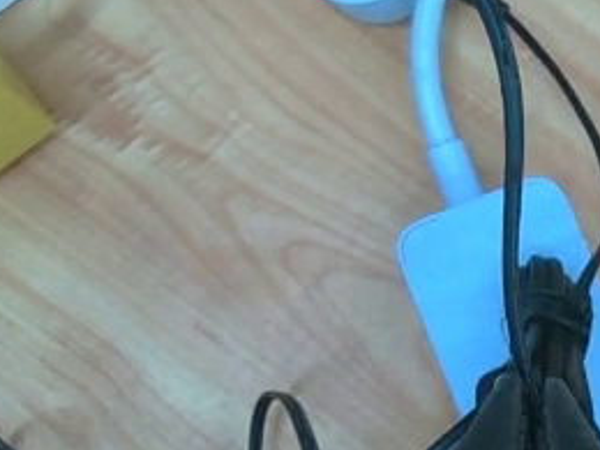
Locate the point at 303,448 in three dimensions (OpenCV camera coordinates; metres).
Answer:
(0.002, 0.058, 0.260)

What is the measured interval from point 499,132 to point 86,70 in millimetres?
110

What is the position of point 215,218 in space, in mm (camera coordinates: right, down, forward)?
(-20, -2, 273)

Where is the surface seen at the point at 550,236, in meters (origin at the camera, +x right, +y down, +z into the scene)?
(0.060, 0.003, 0.234)

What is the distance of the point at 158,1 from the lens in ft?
0.93

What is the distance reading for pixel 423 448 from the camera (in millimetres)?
258

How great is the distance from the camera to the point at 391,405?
260mm

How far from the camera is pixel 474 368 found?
0.760 ft

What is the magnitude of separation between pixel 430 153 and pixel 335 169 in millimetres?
30

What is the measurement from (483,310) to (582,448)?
0.12 m

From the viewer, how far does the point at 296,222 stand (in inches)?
10.65

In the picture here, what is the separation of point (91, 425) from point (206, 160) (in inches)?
2.91

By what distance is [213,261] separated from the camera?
0.27 meters

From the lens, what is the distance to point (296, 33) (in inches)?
10.96

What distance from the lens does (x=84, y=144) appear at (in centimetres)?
28.0

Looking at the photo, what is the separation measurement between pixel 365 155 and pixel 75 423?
0.10m

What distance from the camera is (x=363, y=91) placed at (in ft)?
0.90
